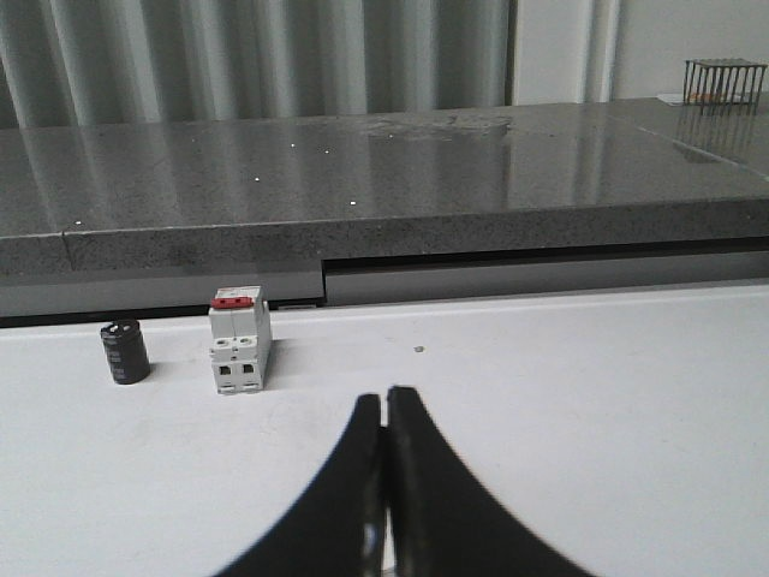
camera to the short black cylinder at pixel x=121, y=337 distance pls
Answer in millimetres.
Around 472 millimetres.
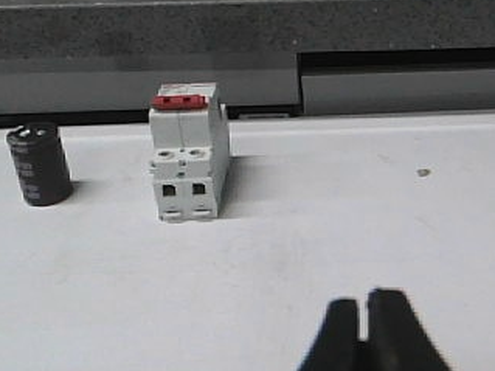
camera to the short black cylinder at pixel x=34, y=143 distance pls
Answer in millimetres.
Around 465 millimetres.
